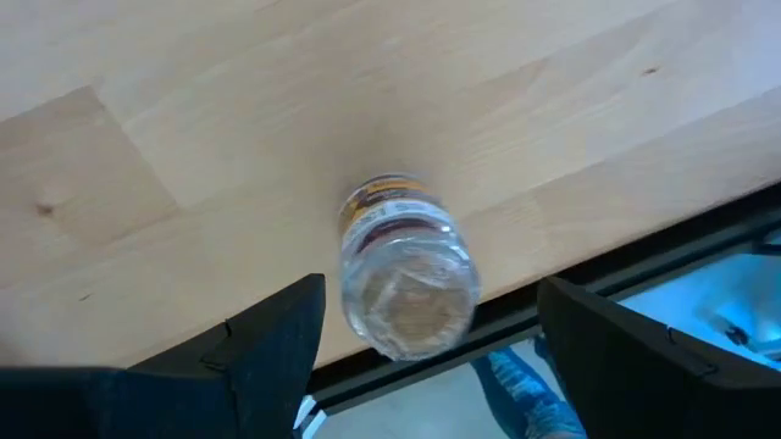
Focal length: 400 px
**Question:** What is the lateral distance, with direction, from the gripper tips to the yellow-banded label at (x=388, y=187), in inches?
**Answer:** 0.5 to the left

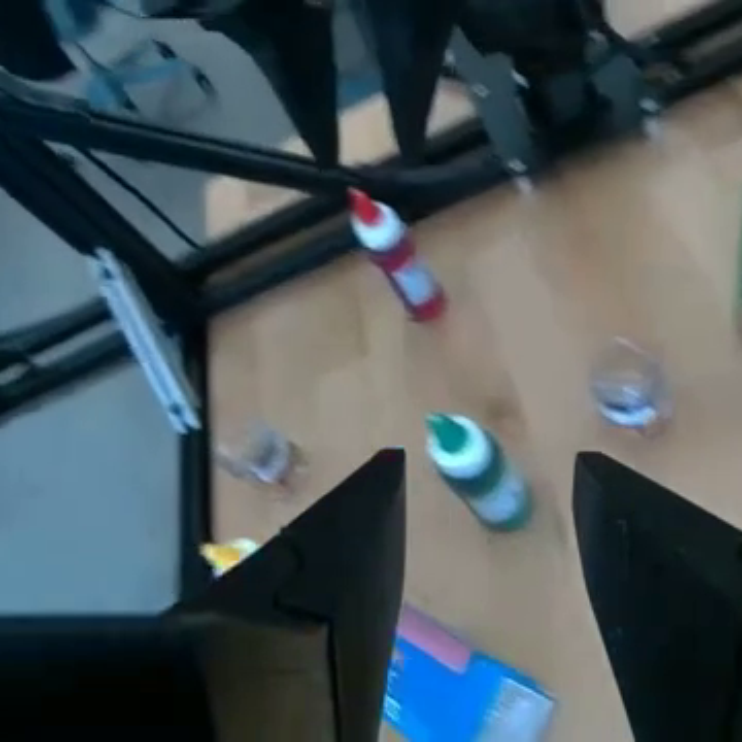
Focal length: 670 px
**Question:** What is the lateral distance, with direction, from the gripper tips to the red-capped bottle at (x=398, y=256), in inches?
**Answer:** 1.4 to the left

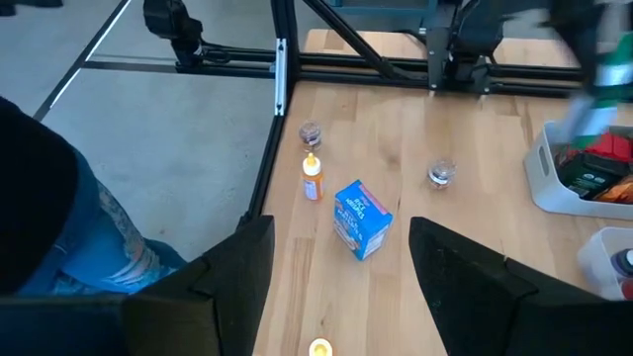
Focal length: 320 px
**Question:** What is the lateral distance, with direction, from the gripper tips to the small orange bottle at (x=312, y=178), in inches?
**Answer:** 0.6 to the left

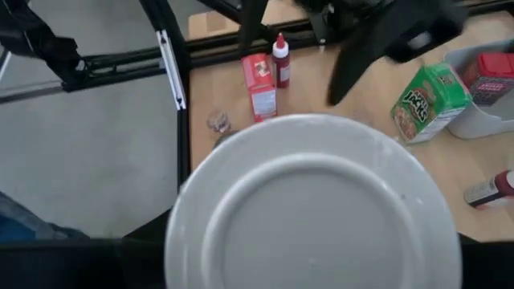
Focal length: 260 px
**Question:** What is the lateral distance, with direction, from the gripper tips to the green box at (x=426, y=99), in inches?
**Answer:** 9.4 to the right

